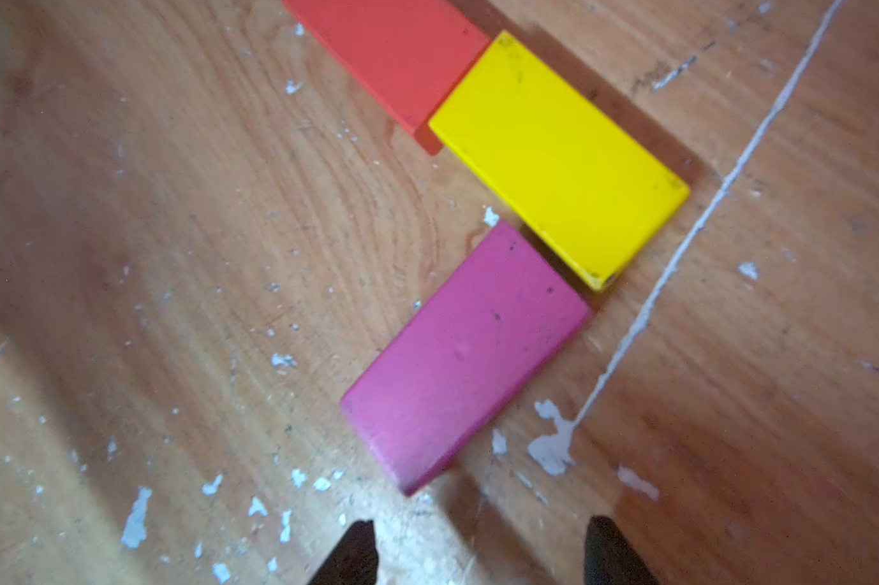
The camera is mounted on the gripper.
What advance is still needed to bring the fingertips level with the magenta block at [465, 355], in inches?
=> about 0.9 inches
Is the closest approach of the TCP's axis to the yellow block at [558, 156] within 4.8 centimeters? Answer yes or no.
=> no
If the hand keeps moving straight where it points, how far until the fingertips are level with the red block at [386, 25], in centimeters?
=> about 7.2 centimeters
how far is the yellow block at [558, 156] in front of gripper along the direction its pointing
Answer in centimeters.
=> about 4.1 centimeters
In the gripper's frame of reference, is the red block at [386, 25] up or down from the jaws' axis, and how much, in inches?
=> 3.9 inches up
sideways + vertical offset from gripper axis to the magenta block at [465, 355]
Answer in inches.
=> 0.2 inches to the left, 1.3 inches up
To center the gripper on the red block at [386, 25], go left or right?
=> left
